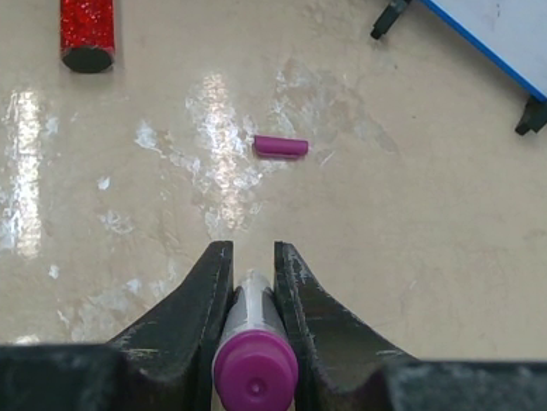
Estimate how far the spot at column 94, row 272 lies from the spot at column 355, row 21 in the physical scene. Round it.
30 centimetres
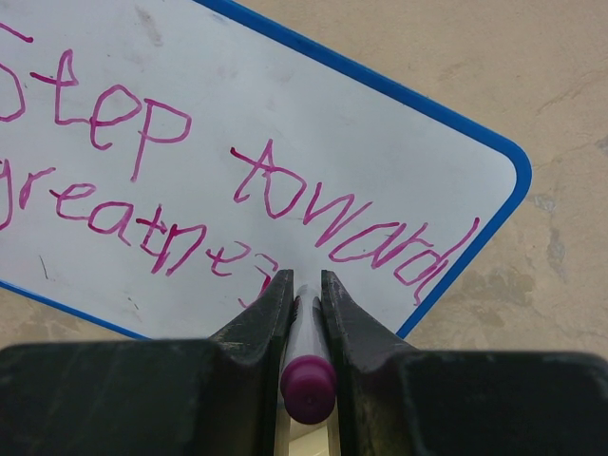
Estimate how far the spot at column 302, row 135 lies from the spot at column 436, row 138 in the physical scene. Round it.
6 centimetres
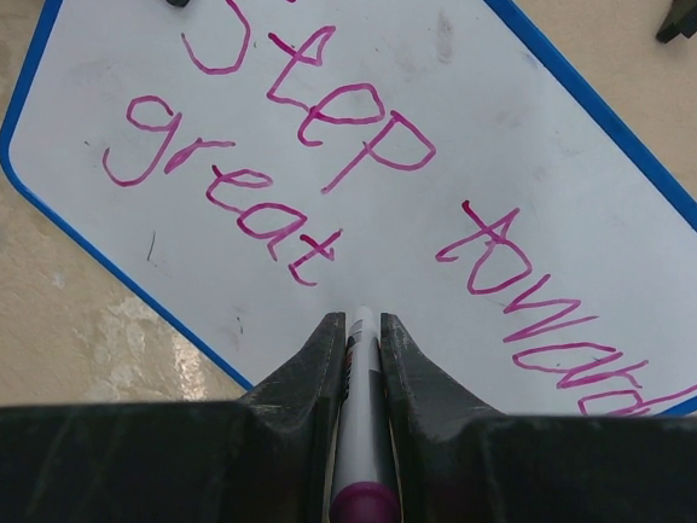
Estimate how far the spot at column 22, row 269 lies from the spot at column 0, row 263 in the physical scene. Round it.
1 centimetre
